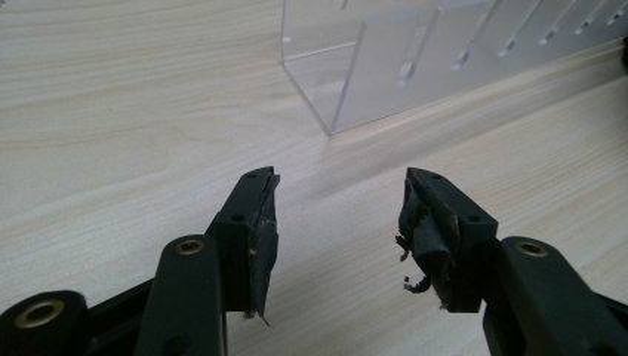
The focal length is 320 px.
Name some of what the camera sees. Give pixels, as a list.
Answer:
- clear acrylic rack [385, 67]

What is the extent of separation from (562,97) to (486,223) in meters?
0.219

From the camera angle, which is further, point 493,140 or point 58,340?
point 493,140

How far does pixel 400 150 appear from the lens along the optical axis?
0.180 m

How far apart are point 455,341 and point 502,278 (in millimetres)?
82

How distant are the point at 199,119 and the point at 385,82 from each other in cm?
9.9

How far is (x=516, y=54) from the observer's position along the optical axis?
0.651 ft

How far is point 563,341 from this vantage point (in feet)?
0.151

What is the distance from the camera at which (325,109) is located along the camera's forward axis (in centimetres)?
18.8

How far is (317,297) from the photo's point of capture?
0.133 metres

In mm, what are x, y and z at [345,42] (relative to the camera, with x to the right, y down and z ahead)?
(21, -92, 217)

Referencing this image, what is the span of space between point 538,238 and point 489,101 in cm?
9.6

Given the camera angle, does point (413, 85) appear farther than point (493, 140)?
No

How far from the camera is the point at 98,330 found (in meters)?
0.061

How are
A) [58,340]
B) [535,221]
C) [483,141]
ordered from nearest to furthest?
[58,340] → [535,221] → [483,141]

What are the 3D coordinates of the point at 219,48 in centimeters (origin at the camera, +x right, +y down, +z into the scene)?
(-6.0, -8.3, 20.4)

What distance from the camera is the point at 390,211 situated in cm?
15.9

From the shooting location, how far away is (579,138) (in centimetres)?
20.7
